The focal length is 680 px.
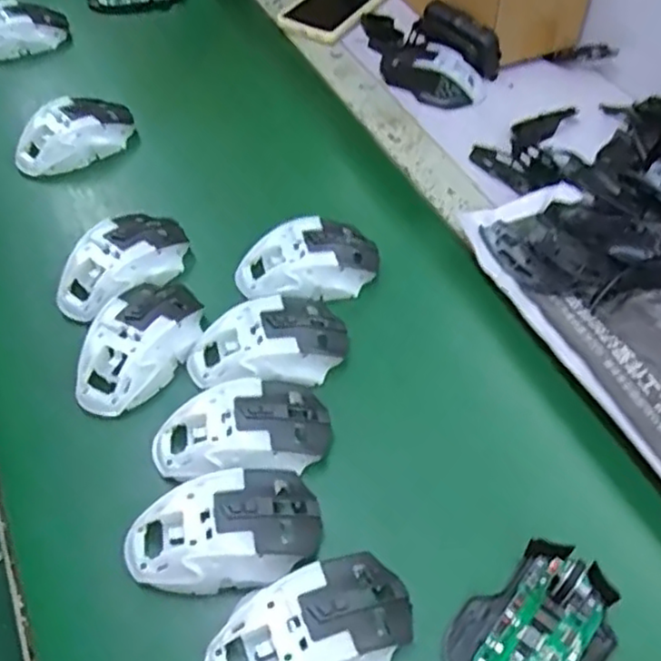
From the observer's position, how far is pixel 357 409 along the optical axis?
49.0 cm

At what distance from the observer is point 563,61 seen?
0.783 meters

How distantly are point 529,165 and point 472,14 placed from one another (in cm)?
20.0

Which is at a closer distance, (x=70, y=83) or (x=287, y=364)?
(x=287, y=364)

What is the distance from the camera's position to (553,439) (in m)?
0.463

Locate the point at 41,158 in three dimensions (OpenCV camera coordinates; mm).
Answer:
(-265, -158, 627)

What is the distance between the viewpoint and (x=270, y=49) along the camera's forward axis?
30.82 inches

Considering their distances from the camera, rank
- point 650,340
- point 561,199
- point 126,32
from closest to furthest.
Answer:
point 650,340 → point 561,199 → point 126,32

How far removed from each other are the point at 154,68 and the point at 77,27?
0.379 ft

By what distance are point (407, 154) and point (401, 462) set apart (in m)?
0.338

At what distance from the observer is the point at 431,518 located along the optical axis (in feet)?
1.432

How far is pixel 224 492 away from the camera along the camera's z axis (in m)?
0.410

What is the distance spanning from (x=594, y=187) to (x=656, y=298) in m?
0.118

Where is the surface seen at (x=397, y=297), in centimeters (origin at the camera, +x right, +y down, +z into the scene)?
(5.4, -2.7, 55.3)

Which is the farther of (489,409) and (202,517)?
(489,409)

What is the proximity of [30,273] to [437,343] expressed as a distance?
39.3 cm

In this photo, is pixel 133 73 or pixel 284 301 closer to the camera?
pixel 284 301

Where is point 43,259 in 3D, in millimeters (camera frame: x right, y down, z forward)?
(-273, -68, 649)

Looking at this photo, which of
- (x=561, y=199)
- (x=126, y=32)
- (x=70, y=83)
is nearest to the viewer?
(x=561, y=199)

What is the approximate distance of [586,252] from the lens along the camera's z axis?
0.580m

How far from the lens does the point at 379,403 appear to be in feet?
1.615

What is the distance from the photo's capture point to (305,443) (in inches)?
17.68

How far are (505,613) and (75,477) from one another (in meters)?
0.376
